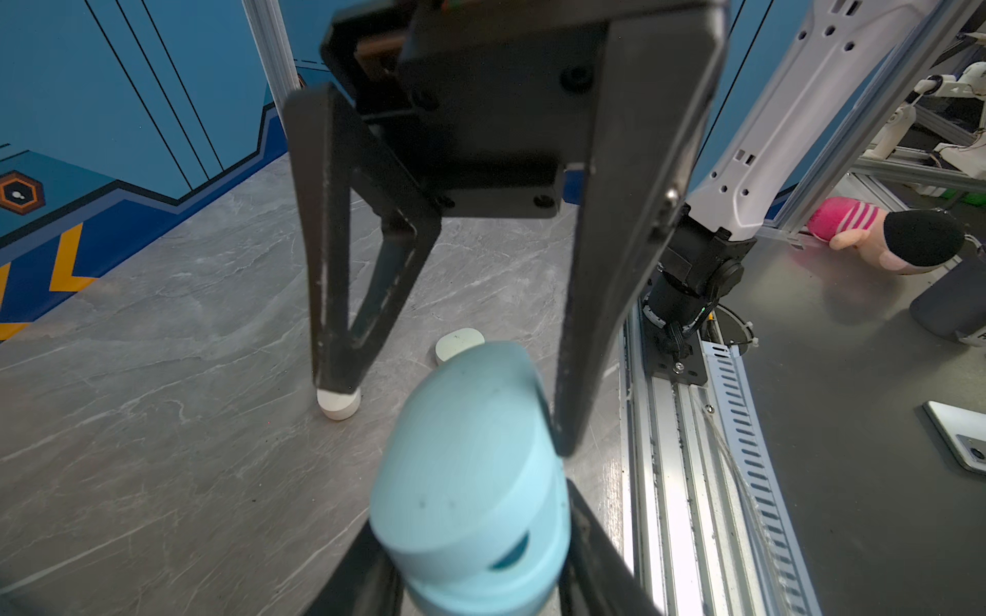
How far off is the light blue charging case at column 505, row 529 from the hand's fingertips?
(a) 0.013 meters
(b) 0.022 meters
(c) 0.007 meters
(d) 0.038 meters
d
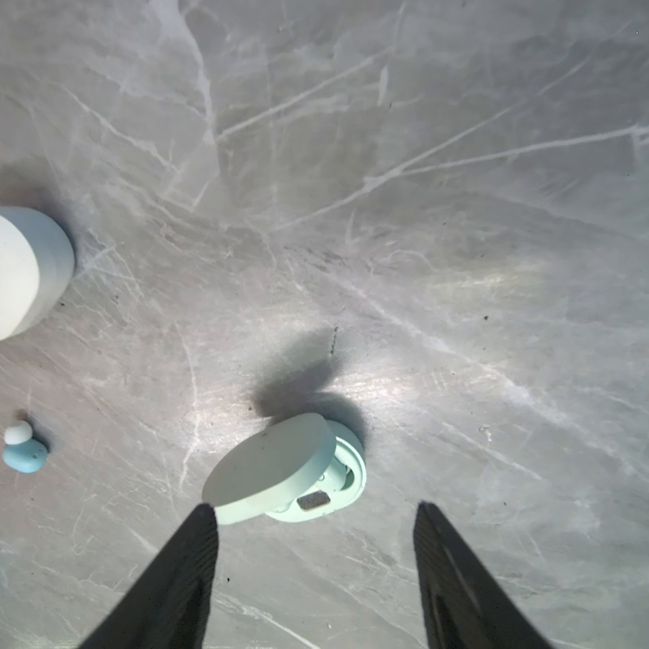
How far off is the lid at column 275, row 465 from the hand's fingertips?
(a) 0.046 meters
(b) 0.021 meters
a
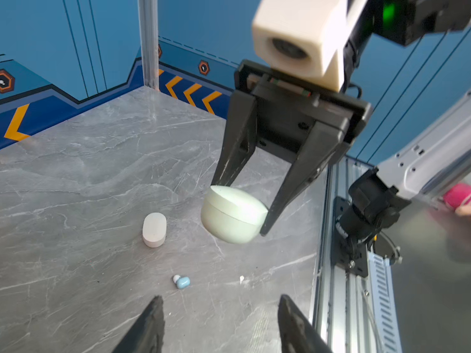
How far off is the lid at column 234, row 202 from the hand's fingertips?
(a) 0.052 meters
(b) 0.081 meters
a
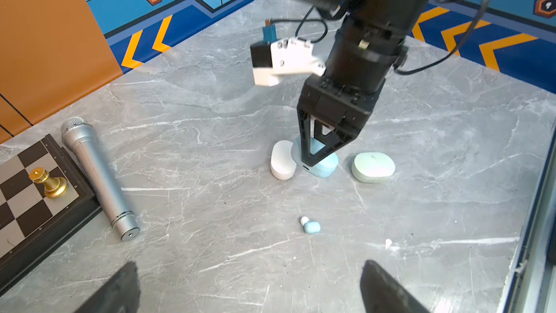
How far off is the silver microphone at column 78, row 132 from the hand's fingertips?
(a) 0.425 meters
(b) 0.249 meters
a
